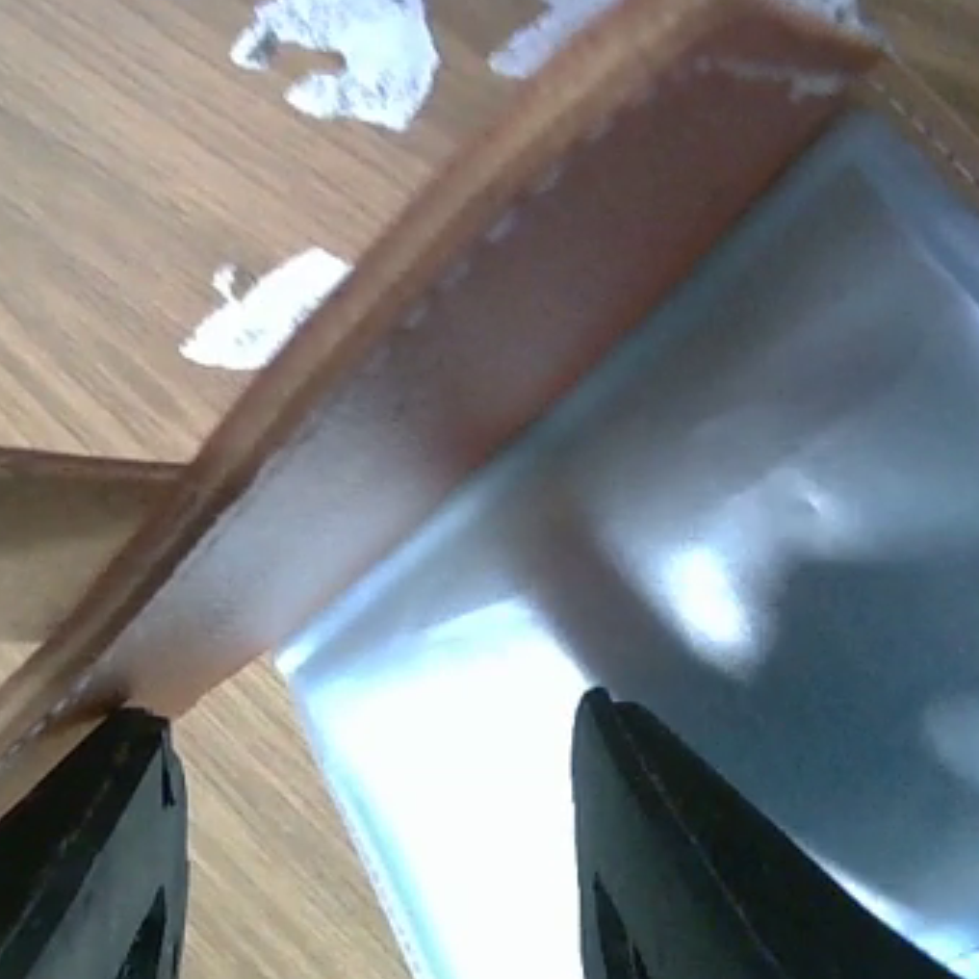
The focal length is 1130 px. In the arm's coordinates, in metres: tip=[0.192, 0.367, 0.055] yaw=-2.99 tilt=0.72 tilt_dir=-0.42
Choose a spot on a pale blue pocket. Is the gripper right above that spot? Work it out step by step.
Pale blue pocket: at (804, 550)
Going straight down, the gripper lands at: (546, 670)
Gap right in the picture: about 0.026 m
Gap up in the picture: about 0.016 m
Picture right, in the arm's axes = (cos(yaw), sin(yaw)) = (cos(-2.99), sin(-2.99)) = (-0.989, -0.151)
Picture up, in the arm's axes = (-sin(yaw), cos(yaw)) = (0.151, -0.989)
Move = gap right * picture right + gap up * picture up = 0.026 * (-0.989, -0.151) + 0.016 * (0.151, -0.989) = (-0.023, -0.020) m
Target = tip + move = (0.192, 0.367) + (-0.023, -0.020) = (0.169, 0.347) m
Length of the move = sqrt((-0.023)^2 + (-0.020)^2) = 0.030 m
Lined up (within 0.02 m)? 0.030 >= 0.02, so no
